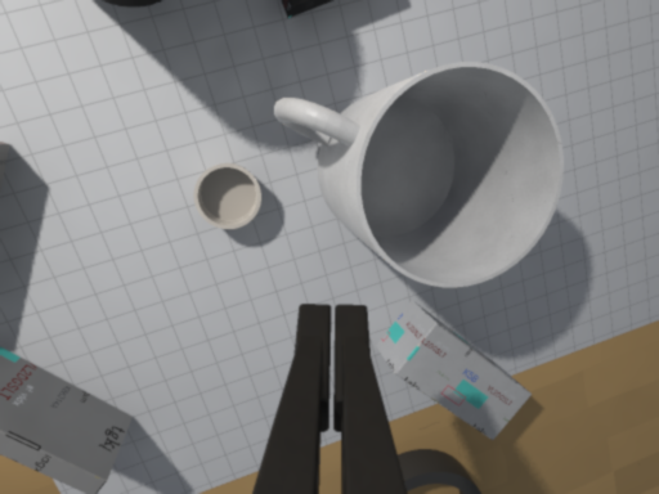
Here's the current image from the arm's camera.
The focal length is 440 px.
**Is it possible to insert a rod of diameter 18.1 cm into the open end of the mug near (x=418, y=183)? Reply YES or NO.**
NO

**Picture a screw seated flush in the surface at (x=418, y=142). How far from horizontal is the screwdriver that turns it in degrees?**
About 90 degrees

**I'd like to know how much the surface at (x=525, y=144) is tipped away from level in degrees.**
About 90 degrees

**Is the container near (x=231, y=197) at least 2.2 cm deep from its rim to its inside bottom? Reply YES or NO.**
NO

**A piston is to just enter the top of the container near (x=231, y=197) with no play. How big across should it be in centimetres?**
About 3.2 cm

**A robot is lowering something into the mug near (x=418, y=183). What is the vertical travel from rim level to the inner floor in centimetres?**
About 9.4 cm

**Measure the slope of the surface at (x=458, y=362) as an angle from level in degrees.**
About 0 degrees

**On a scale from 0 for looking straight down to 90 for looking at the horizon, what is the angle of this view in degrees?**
About 17 degrees

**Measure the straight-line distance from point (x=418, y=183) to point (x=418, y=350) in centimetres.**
About 10.2 cm

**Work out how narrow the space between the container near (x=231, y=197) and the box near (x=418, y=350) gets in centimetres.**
About 12.0 cm

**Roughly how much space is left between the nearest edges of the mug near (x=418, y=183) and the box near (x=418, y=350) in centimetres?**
About 4.5 cm

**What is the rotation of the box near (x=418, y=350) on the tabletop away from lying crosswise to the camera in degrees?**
About 39 degrees

